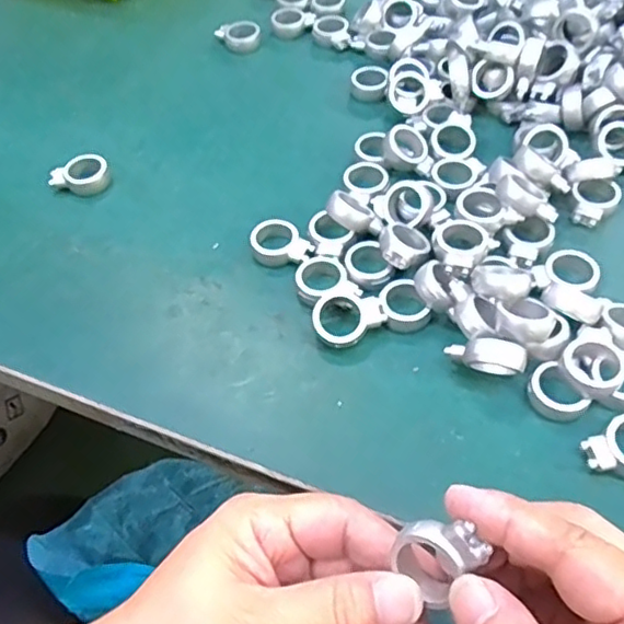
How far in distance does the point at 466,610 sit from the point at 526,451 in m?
0.100

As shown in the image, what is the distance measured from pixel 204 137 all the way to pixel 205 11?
0.156m

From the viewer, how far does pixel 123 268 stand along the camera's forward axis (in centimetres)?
34.4

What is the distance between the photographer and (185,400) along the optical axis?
11.76 inches

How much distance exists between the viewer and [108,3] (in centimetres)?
51.5

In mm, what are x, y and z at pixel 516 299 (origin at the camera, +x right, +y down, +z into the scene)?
(92, -6, 293)

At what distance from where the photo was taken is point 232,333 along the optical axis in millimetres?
319

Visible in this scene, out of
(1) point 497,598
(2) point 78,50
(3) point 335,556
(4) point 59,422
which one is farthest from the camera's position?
(4) point 59,422

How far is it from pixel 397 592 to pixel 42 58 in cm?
44.8

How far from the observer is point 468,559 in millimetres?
196

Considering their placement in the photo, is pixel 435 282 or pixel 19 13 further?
pixel 19 13

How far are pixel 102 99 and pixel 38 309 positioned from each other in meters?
0.180

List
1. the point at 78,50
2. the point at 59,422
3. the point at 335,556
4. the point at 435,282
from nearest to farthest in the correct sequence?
1. the point at 335,556
2. the point at 435,282
3. the point at 78,50
4. the point at 59,422

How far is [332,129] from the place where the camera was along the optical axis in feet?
1.348

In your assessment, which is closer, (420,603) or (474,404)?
(420,603)

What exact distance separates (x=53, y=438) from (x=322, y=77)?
79.6 cm

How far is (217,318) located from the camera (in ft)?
1.062

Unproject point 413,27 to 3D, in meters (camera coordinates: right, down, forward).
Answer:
(0.068, -0.192, 0.438)

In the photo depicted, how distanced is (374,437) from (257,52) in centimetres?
31.2

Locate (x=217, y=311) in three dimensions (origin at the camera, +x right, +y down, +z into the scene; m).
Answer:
(-0.048, 0.000, 0.327)

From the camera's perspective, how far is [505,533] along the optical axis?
190 mm

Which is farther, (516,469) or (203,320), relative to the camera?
(203,320)

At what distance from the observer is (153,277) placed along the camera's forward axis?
1.109 feet
